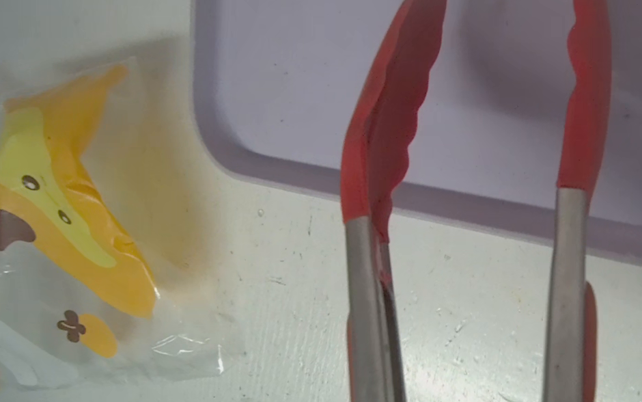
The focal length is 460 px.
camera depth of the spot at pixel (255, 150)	236 mm
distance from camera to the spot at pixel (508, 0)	160 mm
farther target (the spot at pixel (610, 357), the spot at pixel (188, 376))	the spot at pixel (188, 376)
